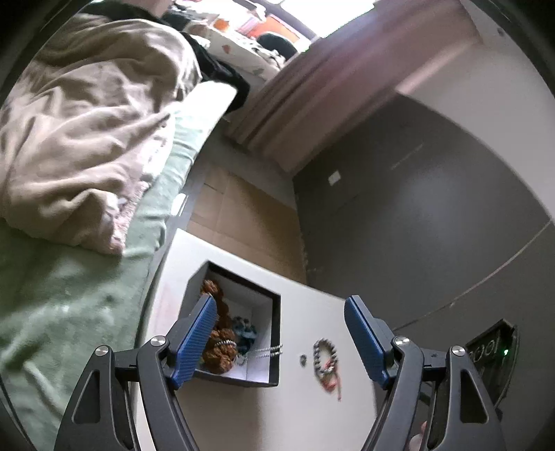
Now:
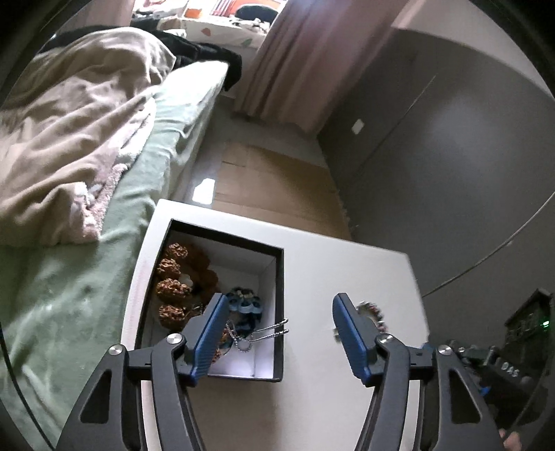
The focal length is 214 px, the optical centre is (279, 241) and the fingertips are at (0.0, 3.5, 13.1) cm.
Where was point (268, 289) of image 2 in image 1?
[263, 322]
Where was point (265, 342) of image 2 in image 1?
[260, 360]
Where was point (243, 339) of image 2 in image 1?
[241, 356]
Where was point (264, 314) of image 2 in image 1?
[258, 339]
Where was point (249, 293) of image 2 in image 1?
[248, 322]
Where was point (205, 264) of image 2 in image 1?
[223, 298]
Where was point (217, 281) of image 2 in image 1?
[227, 311]
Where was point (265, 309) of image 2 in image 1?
[260, 336]
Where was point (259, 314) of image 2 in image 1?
[254, 339]
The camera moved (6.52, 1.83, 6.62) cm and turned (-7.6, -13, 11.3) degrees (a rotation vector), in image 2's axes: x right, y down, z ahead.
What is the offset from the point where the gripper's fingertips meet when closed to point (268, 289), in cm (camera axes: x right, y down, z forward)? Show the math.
Match in image 1: (263, 322)
Lens distortion: small
Without the rotation = (263, 322) rotated by (7.6, 13, -11.3) degrees = (324, 289)
Shift in x = 324 - 268 = 56 px
Pixels from centre = 324 - 279 = 45 px
Depth = (focal length * move right - pixels from centre * move ahead) / shift = (214 * 6.52 - 45 * 6.62) / 56 = (1395.28 - 297.9) / 56 = 1097.38 / 56 = 19.6 cm
Right of the camera = (x - centre x) * depth / focal length = (268 - 279) * 19.6 / 214 = -1.0 cm
Down from the camera = (y - centre y) * depth / focal length = (289 - 241) * 19.6 / 214 = 4.4 cm
Offset = (right, down, depth) - fingertips = (-1.0, 4.4, 19.6) - (0.0, 3.5, 13.1) = (-1.0, 0.9, 6.5) cm
Between the fingers? no
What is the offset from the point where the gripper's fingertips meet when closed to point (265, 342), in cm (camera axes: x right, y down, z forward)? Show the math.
Match in image 1: (260, 360)
Lens distortion: noticeable, but triangulation still works here
Without the rotation = (260, 360) rotated by (7.6, 13, -11.3) degrees = (328, 324)
Shift in x = 328 - 265 = 63 px
Pixels from centre = 328 - 279 = 49 px
Depth = (focal length * move right - pixels from centre * move ahead) / shift = (214 * 6.52 - 49 * 6.62) / 63 = (1395.28 - 324.38) / 63 = 1070.9 / 63 = 17.0 cm
Right of the camera ≈ -1.2 cm
Down from the camera ≈ 8.7 cm
Offset = (right, down, depth) - fingertips = (-1.2, 8.7, 17.0) - (0.0, 3.5, 13.1) = (-1.2, 5.2, 3.9) cm
Between the fingers? no
